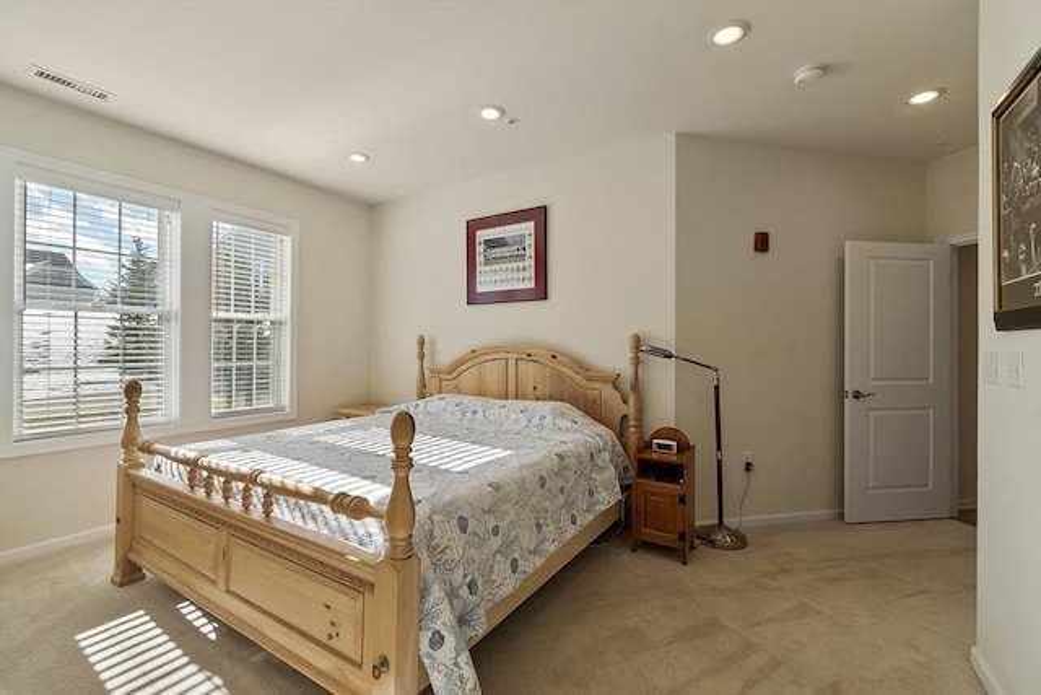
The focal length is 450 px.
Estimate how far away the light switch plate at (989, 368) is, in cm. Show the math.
Endpoints: (989, 351), (990, 384)
Physical size ≈ 12.0 cm
Apparent size = √((990 − 989)² + (384 − 351)²) = 33 px
Distance from the camera = focal length × physical size / apparent size = 450 × 12.0 / 33 = 163.6 cm
